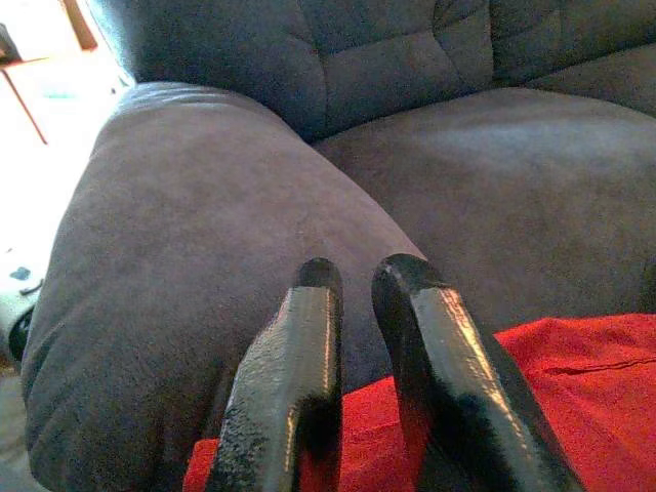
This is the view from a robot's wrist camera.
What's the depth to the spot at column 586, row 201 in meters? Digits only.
0.439

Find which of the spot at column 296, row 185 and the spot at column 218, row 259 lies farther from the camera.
spot at column 296, row 185

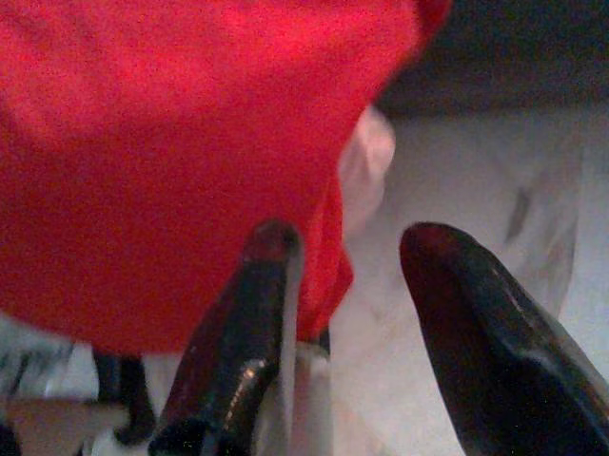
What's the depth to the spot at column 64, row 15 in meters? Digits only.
0.163

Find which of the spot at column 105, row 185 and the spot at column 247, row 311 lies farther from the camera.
spot at column 105, row 185

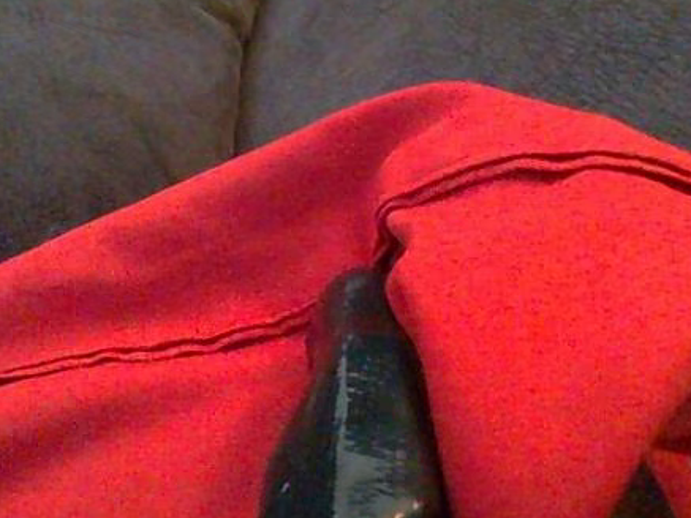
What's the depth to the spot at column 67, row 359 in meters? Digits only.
0.109

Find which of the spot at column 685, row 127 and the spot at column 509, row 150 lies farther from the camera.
spot at column 685, row 127

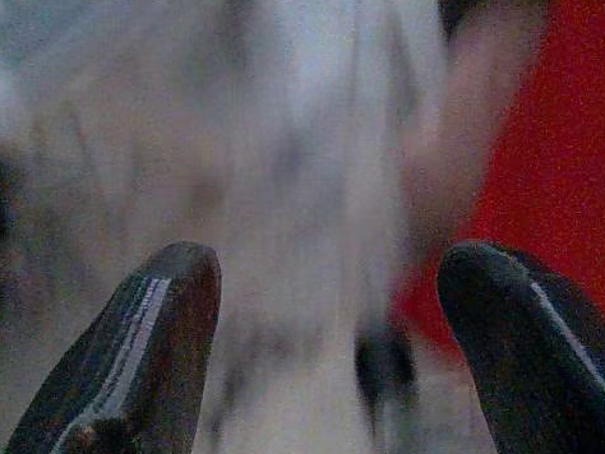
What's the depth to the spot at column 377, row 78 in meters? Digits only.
0.680

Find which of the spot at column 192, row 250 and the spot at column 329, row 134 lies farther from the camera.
spot at column 329, row 134

